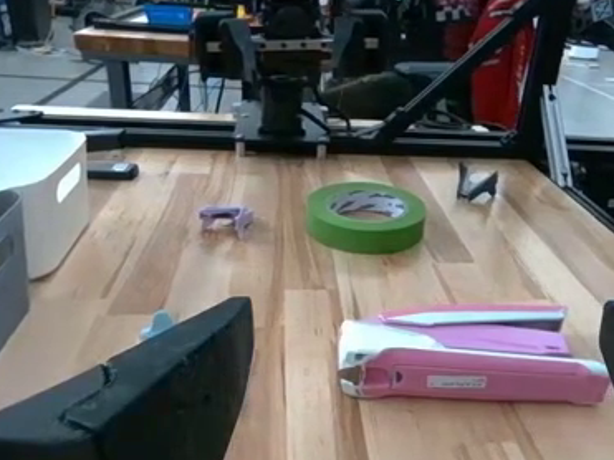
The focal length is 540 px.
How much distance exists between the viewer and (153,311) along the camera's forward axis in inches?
16.41

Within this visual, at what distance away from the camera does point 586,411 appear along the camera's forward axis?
1.050 ft

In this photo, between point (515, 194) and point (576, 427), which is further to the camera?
point (515, 194)

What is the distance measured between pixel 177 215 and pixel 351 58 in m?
0.238

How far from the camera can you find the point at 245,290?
0.445 meters

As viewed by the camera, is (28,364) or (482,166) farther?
(482,166)

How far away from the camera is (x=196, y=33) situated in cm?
54.4

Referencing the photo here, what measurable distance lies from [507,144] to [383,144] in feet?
0.620

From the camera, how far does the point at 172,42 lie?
5.676ft

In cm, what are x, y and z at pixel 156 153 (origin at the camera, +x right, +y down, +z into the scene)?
(-19.3, -10.0, 73.9)

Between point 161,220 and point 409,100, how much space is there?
45.2 centimetres

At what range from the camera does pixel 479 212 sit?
60.3 cm

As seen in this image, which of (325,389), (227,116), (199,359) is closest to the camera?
(199,359)

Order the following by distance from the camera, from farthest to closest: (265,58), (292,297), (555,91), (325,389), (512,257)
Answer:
(555,91) > (265,58) > (512,257) > (292,297) > (325,389)

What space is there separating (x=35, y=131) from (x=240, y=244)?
0.207 metres

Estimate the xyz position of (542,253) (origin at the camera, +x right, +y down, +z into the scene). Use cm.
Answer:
(23.6, 2.4, 51.2)

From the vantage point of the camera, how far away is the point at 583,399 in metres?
0.320

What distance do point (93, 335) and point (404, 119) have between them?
51.7cm

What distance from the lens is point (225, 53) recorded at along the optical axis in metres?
0.546

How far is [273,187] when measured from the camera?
0.642 meters

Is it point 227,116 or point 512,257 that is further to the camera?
point 227,116

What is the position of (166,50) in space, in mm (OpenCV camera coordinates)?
(-425, -553, 1739)

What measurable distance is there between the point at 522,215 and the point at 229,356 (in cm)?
56.9
